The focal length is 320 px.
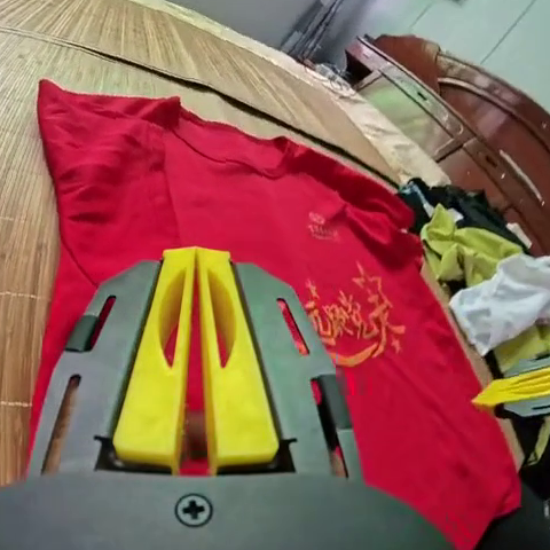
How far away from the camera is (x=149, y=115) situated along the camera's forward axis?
0.404 metres

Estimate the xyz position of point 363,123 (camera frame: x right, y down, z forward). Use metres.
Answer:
(0.494, -0.771, 1.579)

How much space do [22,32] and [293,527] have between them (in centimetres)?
74.5

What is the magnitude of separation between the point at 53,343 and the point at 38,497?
0.174 meters

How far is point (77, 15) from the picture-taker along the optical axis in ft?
1.768

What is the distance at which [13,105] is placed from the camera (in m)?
0.274

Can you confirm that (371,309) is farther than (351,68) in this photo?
No

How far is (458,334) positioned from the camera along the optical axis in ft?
2.274

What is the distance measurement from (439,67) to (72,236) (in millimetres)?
2326

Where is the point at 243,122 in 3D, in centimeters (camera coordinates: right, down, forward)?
(-5.5, -31.9, 63.1)

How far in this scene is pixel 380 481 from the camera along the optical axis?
0.302 m

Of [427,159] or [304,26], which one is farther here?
[304,26]

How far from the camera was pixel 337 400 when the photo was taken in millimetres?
79

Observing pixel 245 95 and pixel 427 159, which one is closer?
pixel 245 95

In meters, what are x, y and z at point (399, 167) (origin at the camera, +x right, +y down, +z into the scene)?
(0.565, -0.455, 1.359)

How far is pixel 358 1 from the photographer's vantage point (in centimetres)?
211.5

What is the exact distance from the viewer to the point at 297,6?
209.6cm

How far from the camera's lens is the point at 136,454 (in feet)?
0.189

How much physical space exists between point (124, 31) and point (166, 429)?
923 millimetres

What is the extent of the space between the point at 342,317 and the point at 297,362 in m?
0.357

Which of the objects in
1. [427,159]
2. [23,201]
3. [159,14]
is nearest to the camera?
[23,201]

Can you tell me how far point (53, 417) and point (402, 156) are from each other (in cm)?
168.8

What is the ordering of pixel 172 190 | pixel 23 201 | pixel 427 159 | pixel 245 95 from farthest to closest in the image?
pixel 427 159 → pixel 245 95 → pixel 172 190 → pixel 23 201
